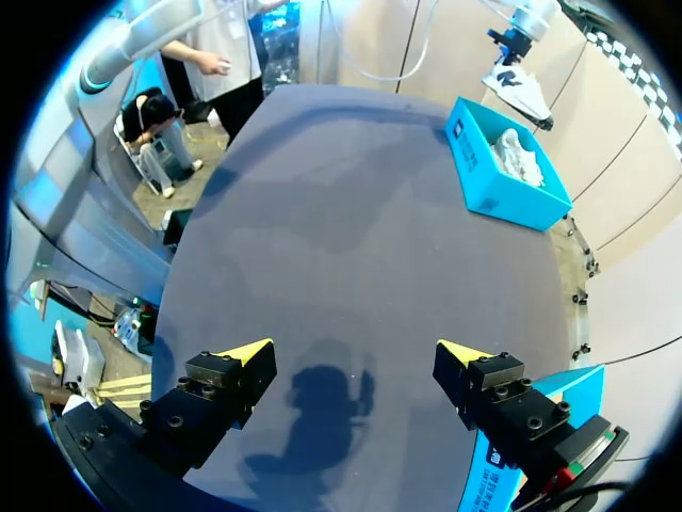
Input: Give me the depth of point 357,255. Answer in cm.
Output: The depth is 40.7 cm.
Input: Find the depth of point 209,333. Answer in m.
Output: 0.320 m from the camera.
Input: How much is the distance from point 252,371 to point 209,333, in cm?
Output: It comes to 32.4 cm.
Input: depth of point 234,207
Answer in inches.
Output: Close to 16.7 in.
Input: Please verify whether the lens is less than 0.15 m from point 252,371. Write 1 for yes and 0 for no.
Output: 1
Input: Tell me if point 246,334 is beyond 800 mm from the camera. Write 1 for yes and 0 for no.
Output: 0
